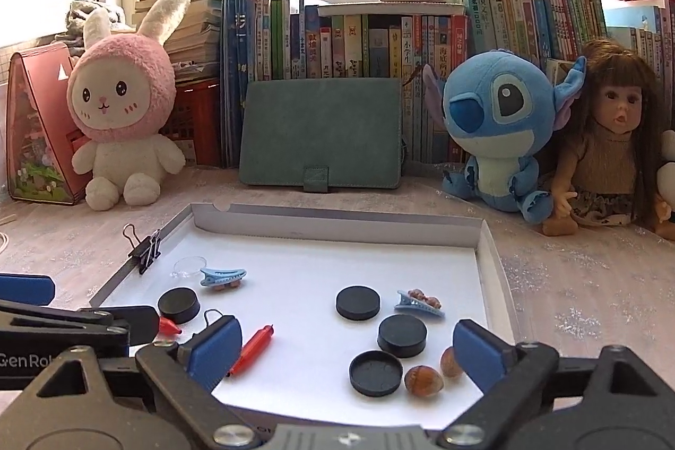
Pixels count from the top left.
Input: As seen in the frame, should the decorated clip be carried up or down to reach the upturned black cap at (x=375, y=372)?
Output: Down.
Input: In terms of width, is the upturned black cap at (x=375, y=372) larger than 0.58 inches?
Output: Yes.
